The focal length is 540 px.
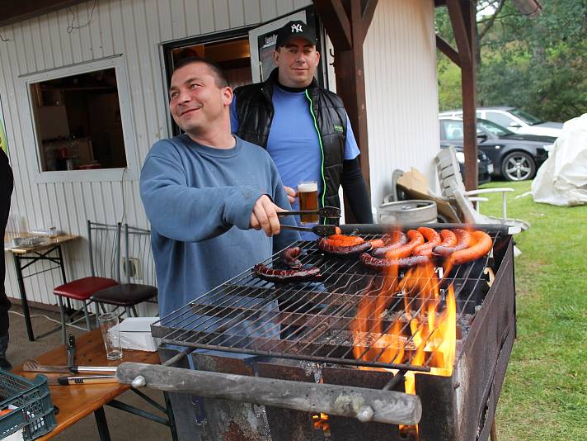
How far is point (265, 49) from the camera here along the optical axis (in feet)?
15.2

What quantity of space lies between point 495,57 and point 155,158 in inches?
1054

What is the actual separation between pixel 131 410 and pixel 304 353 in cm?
166

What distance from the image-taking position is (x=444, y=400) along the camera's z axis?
4.61ft

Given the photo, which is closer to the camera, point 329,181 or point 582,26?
point 329,181

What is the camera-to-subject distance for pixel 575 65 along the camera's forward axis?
21.6 meters

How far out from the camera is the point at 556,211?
33.2 ft

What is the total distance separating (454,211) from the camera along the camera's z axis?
6.55 meters

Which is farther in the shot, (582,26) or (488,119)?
(582,26)

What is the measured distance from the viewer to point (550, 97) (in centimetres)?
2209

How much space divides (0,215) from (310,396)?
2.07 meters

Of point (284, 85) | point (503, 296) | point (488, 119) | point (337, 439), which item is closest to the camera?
point (337, 439)

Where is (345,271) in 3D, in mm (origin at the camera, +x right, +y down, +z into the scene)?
(228, 225, 2379)

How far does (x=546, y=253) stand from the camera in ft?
24.6

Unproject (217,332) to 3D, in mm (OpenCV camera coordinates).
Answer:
(-255, 374, 1790)

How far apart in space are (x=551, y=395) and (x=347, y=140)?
2411 mm

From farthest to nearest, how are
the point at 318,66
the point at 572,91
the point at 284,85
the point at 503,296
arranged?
the point at 572,91, the point at 318,66, the point at 284,85, the point at 503,296

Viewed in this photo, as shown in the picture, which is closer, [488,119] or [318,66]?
[318,66]

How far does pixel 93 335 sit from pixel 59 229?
399 cm

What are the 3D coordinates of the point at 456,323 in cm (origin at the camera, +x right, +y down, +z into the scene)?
(52, 33, 172)

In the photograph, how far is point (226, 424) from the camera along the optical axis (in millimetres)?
1780

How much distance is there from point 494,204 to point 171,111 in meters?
10.6

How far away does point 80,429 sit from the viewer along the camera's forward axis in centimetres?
415
